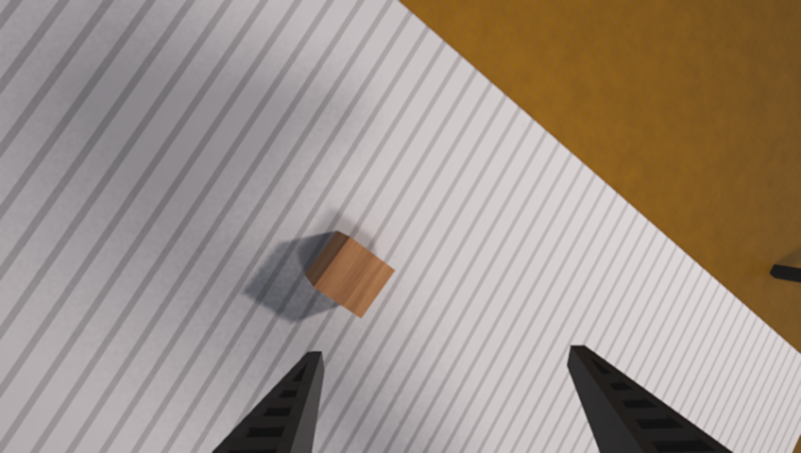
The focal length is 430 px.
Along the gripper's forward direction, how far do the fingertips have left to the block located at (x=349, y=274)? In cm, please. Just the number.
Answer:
10.2
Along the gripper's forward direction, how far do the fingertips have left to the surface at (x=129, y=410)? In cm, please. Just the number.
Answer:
7.0
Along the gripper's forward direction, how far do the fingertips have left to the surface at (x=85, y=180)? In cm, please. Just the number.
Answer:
10.7
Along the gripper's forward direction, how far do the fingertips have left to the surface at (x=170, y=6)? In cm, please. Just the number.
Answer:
15.0
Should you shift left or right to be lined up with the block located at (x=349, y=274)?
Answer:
left
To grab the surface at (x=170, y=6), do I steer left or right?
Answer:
left
